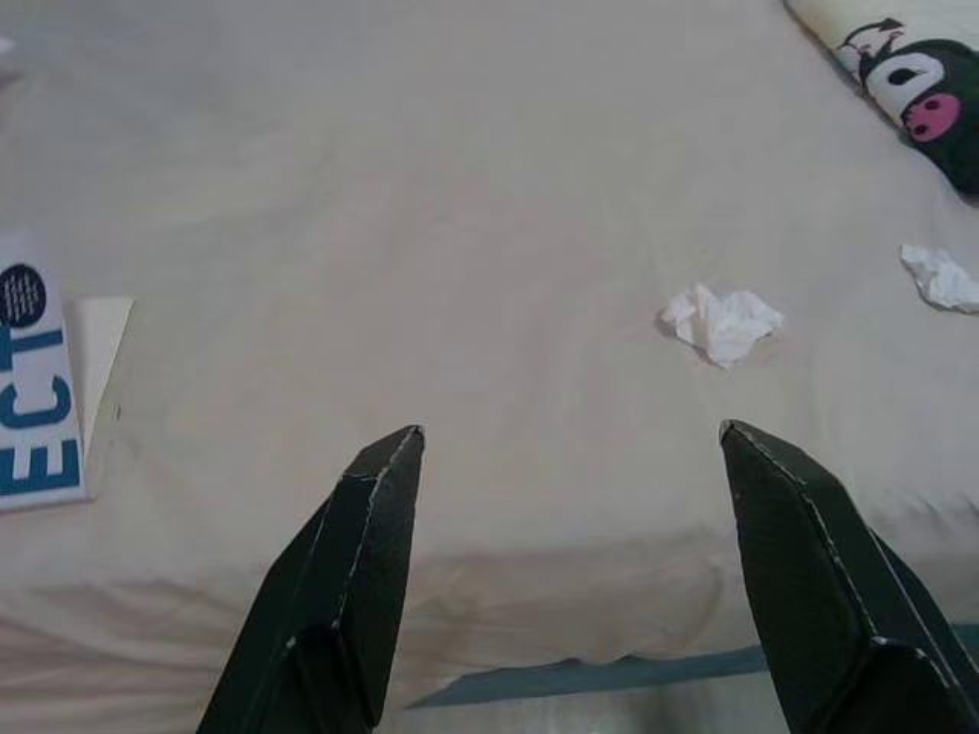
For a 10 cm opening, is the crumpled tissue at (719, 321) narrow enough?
yes

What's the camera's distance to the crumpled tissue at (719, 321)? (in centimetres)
38

